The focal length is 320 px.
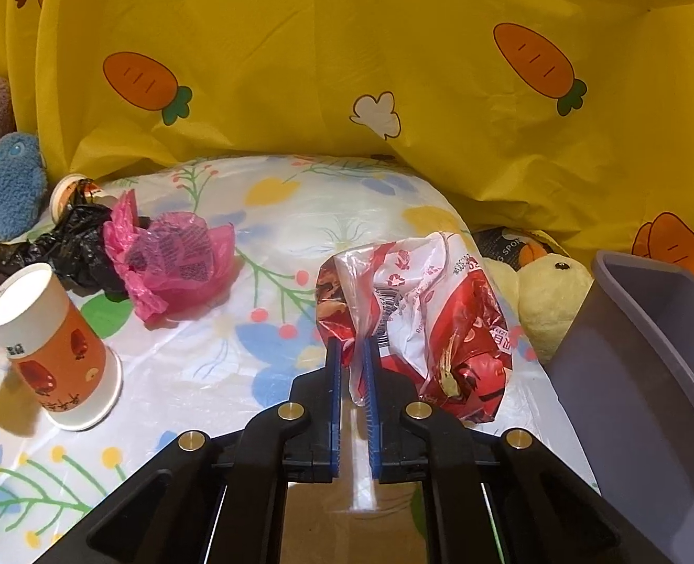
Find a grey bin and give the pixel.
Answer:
(668, 373)

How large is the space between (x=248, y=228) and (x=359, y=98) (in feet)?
0.592

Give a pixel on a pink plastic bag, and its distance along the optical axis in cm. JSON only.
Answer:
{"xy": [170, 258], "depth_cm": 18.1}

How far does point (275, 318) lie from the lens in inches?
8.49

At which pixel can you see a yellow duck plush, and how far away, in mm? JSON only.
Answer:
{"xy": [548, 294], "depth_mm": 301}

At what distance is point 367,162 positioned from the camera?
39.2 cm

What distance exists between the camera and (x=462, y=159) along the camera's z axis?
392 mm

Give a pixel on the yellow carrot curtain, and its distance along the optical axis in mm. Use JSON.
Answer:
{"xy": [354, 32], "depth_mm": 257}

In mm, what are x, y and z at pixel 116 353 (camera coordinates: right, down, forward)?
(-159, 50, 178)

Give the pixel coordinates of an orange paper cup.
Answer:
(55, 347)

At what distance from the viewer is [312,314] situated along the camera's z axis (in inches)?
8.64

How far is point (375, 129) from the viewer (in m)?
0.338

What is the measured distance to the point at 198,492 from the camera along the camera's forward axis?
5.5 cm

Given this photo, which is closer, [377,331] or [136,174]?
[377,331]

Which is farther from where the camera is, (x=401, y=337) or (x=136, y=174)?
(x=136, y=174)

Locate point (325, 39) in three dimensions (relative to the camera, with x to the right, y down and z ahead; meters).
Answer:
(-0.022, -0.242, 0.256)

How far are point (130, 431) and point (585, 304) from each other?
276mm

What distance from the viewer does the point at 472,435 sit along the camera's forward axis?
7.4 centimetres

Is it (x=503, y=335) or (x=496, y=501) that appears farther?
(x=503, y=335)

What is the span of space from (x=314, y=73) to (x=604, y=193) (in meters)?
0.460

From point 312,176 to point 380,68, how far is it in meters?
0.146

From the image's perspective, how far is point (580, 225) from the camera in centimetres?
43.4
